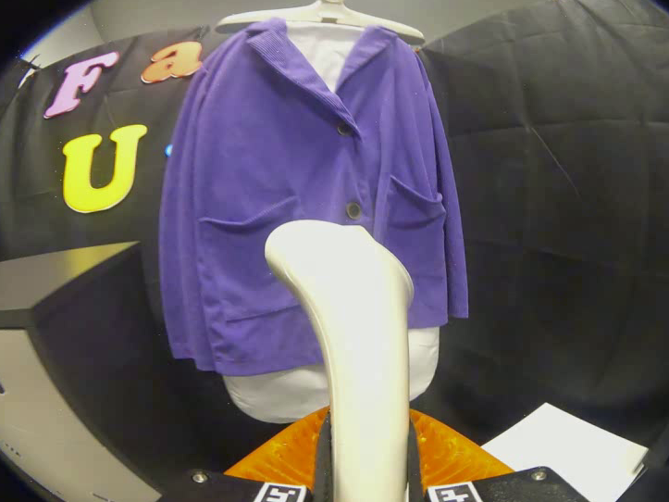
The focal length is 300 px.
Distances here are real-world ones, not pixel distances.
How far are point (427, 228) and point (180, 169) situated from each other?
33.4 centimetres

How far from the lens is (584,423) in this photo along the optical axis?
36.7 centimetres

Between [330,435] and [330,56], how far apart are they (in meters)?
0.503

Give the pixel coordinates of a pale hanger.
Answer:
(321, 11)

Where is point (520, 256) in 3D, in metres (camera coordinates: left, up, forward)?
(-0.477, -0.005, 0.679)

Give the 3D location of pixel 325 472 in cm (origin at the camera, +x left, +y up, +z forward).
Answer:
(0.6, -8.5, 7.6)

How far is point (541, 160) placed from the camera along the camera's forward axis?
23.40 inches

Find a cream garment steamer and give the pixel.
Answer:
[355, 352]

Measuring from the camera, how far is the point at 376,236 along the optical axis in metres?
0.374

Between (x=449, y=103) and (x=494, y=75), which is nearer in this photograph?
(x=494, y=75)

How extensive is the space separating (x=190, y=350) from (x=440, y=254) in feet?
1.292

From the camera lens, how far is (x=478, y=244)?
2.643ft

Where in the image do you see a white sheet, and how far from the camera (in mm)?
(567, 458), 287 mm

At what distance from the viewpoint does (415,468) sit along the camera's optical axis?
0.075 meters

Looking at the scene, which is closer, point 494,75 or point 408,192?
point 408,192

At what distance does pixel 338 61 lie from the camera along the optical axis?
37.2cm

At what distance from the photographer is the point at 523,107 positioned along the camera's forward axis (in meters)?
0.612

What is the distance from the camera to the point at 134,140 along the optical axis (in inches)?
29.20

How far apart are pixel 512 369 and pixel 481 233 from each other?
45.8 centimetres

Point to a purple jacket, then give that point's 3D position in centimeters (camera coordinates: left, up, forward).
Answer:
[286, 204], at (5.7, 6.3, 35.1)

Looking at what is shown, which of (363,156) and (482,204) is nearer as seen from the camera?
(363,156)

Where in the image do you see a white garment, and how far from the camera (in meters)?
(286, 394), 0.364 meters
